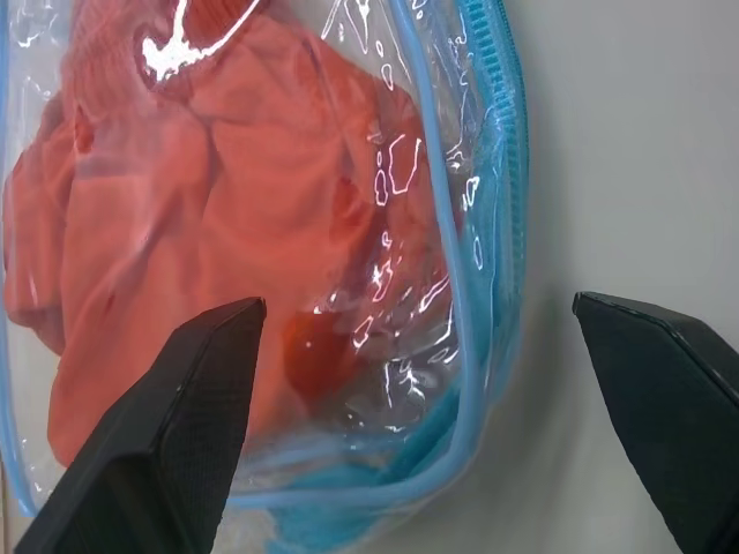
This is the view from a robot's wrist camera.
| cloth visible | Yes. |
